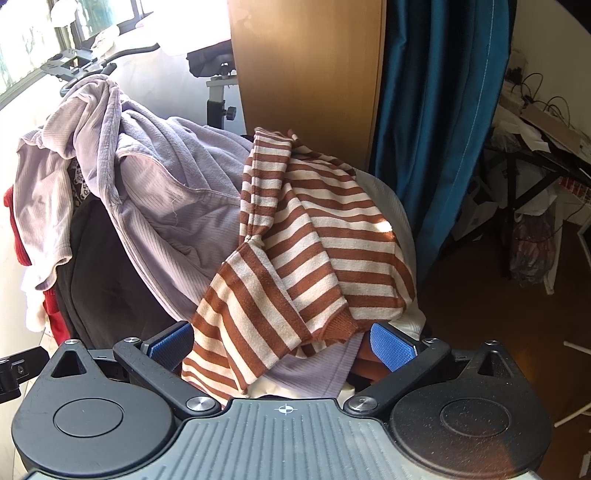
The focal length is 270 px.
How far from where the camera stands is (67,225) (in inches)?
12.24

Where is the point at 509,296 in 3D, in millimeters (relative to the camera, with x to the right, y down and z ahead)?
(1068, 200, 965)

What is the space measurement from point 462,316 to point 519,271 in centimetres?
41.1

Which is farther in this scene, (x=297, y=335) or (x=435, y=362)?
(x=297, y=335)

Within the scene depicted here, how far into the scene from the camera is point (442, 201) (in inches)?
17.24

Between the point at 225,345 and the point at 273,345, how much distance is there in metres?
0.061

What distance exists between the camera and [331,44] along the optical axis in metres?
0.431

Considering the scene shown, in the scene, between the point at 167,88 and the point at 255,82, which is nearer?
the point at 255,82

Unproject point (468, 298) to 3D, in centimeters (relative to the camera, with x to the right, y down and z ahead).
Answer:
(81.4, 19.4, 100.2)

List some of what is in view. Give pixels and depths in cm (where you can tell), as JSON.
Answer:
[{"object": "cluttered desk", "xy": [536, 140]}, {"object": "lilac ribbed garment", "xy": [159, 192], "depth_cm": 31.1}, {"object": "wooden panel", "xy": [307, 74], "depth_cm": 49.4}, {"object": "black garment", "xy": [103, 281], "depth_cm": 32.1}]

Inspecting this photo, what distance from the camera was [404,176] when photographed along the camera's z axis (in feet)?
2.056

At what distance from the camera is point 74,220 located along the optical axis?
12.32 inches

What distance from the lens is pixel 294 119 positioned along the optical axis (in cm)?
59.0

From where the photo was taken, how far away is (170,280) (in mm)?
326

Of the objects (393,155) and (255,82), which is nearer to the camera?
(255,82)

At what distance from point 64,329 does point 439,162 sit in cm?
85.9

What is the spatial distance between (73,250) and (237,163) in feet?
0.948

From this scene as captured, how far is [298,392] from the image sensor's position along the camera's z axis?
0.333m
